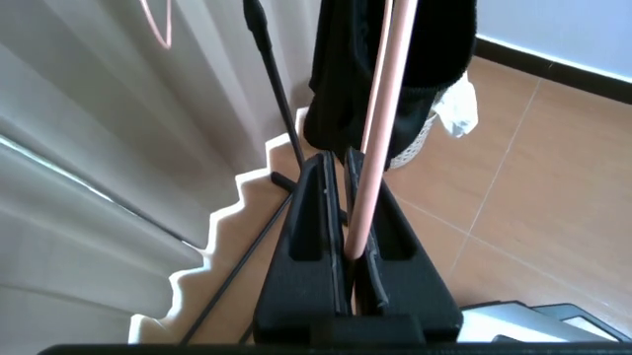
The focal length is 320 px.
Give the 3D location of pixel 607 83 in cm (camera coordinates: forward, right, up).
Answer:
(126.0, 116.2, 37.9)

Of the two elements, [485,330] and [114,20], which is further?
[485,330]

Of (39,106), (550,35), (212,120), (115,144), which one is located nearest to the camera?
(39,106)

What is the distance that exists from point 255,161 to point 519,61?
122.3cm

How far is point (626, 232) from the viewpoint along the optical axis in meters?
1.059

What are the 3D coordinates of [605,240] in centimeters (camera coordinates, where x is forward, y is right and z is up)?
(105.7, 96.8, -20.3)

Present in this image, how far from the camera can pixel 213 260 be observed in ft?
3.864

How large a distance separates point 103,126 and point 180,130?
0.203 meters

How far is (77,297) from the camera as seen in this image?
0.775 m

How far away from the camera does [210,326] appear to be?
1075 millimetres

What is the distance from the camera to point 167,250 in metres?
1.012

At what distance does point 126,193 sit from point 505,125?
1365 mm

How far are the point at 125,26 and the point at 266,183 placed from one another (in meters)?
0.783

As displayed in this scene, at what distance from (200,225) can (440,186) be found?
889mm

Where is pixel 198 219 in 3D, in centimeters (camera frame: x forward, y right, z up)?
(110.0, -39.3, -13.9)

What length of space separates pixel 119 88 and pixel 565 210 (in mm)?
1397

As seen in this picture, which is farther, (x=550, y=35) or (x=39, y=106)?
(x=550, y=35)

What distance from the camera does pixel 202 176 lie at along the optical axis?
1.016 meters

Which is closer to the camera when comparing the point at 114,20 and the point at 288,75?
the point at 114,20

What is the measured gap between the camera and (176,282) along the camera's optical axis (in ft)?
3.720

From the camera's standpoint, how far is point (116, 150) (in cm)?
71.7

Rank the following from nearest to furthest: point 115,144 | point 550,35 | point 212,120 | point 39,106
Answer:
point 39,106 → point 115,144 → point 212,120 → point 550,35

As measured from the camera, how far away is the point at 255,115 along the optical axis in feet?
3.568
